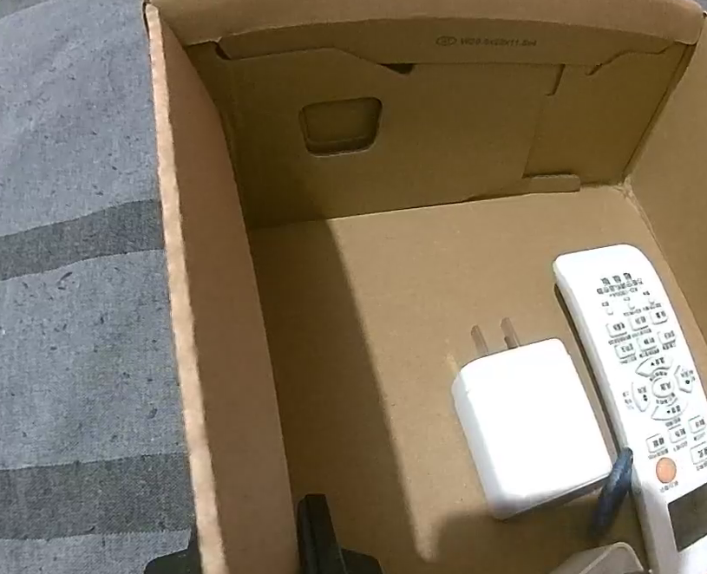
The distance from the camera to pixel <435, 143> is 210 millimetres.
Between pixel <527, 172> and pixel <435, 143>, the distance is 54 millimetres.
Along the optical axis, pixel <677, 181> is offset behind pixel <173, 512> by 60 millimetres.
